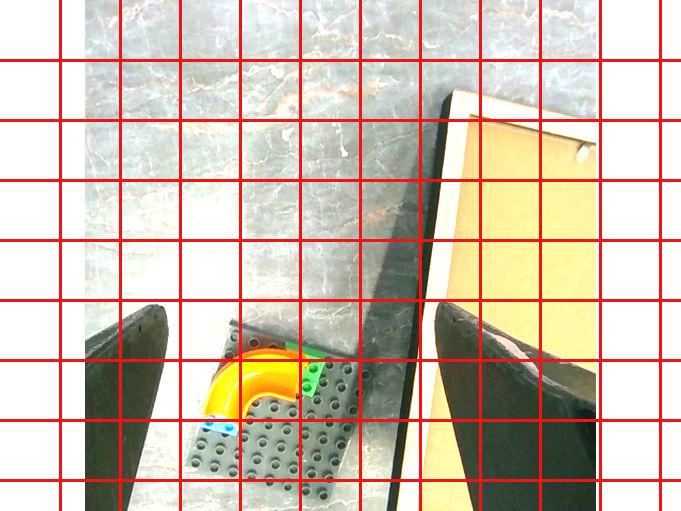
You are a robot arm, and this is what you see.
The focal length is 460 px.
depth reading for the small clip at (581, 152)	372 millimeters
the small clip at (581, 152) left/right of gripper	Right
